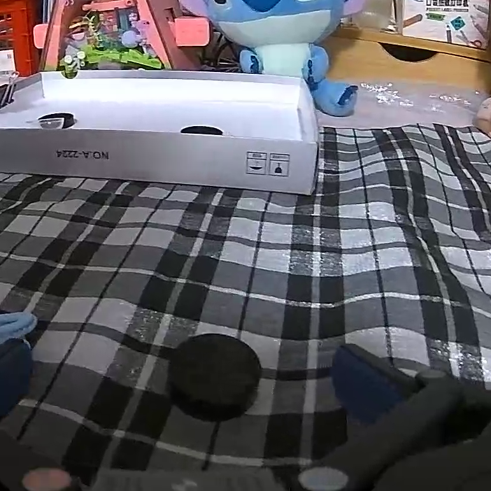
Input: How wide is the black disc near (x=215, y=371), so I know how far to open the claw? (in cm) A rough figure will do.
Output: 3
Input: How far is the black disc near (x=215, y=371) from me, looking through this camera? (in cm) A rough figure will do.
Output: 16
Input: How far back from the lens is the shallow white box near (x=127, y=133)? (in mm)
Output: 292
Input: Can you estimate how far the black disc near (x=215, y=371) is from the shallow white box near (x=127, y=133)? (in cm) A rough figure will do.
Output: 18
